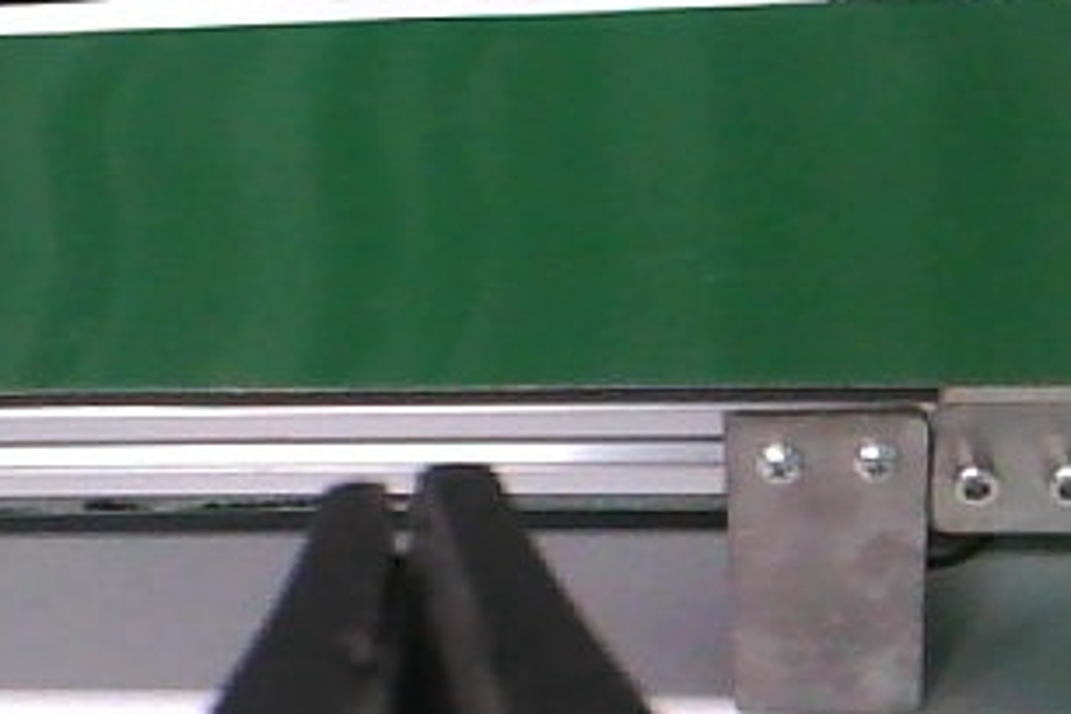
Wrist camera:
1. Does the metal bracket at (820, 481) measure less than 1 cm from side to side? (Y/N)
N.
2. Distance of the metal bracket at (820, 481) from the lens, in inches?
11.3 in.
